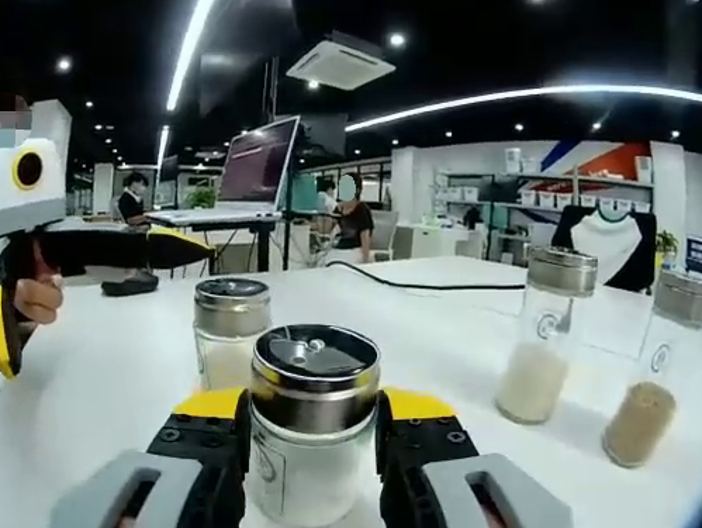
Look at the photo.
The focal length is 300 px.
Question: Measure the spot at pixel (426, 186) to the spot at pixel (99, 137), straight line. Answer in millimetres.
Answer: 7026 millimetres

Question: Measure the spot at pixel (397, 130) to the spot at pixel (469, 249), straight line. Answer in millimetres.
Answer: 2941 millimetres

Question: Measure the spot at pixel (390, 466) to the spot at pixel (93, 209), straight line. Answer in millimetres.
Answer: 6774 millimetres

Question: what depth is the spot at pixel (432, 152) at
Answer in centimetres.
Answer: 545.5 centimetres

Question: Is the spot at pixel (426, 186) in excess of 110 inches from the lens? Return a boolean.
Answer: true

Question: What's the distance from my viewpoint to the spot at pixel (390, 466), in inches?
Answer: 2.5 inches

